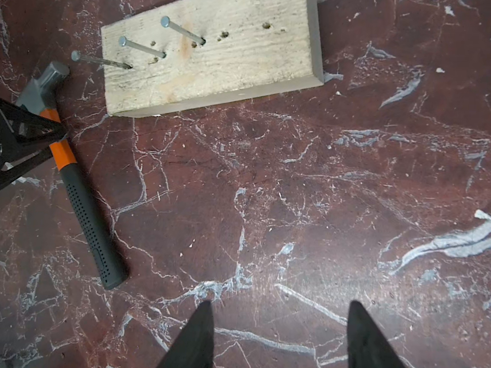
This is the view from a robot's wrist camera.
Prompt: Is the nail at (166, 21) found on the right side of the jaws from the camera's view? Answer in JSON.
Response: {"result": false}

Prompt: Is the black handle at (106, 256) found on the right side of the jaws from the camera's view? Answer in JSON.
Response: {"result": false}

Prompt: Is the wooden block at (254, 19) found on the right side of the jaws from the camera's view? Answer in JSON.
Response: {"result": false}

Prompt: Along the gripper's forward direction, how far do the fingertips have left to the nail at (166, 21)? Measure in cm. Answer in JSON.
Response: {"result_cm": 15.4}

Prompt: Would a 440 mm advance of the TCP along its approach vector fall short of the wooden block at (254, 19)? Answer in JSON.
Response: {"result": false}

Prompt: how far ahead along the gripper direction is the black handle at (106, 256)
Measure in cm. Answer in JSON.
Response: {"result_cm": 17.4}

